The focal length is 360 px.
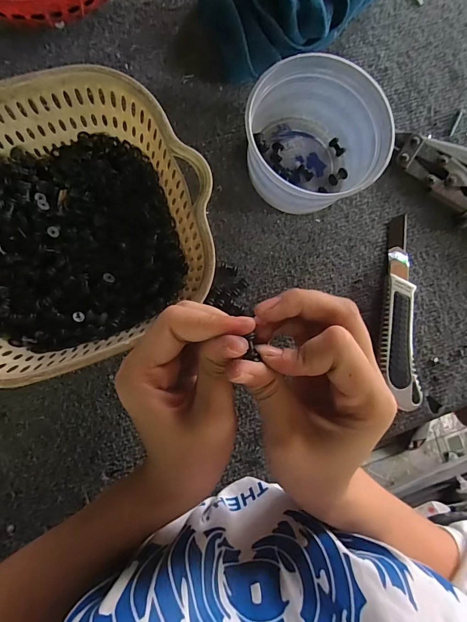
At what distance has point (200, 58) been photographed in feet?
1.122

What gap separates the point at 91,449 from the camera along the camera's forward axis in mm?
306

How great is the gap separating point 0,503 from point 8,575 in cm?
6.9

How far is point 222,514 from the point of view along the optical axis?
26.7cm

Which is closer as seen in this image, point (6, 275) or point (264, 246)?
point (6, 275)

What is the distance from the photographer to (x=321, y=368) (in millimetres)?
171

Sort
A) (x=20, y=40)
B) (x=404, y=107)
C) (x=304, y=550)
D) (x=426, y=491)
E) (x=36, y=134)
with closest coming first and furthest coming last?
(x=304, y=550)
(x=36, y=134)
(x=20, y=40)
(x=404, y=107)
(x=426, y=491)

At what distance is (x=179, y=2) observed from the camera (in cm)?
34.2

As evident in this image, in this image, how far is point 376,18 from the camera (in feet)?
1.216

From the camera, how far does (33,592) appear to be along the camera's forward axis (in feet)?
0.754

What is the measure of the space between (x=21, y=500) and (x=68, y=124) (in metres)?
0.303

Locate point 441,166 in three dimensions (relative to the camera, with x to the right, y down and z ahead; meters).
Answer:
(0.205, -0.143, 0.356)

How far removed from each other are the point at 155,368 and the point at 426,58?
1.389 ft

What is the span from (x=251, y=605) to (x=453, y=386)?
0.876 feet

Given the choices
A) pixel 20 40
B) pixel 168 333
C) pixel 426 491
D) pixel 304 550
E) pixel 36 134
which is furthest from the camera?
pixel 426 491

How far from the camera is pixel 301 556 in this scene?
216 millimetres

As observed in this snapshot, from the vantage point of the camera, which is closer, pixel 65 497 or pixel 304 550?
pixel 304 550

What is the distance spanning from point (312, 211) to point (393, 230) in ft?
0.274

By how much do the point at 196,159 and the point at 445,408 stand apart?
0.318m

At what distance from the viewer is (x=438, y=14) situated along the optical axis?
1.250 feet

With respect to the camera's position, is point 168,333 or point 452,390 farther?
point 452,390

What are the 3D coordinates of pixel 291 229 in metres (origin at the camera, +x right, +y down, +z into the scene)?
(0.054, -0.077, 0.343)

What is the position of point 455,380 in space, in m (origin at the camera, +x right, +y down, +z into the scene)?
(0.214, 0.067, 0.350)
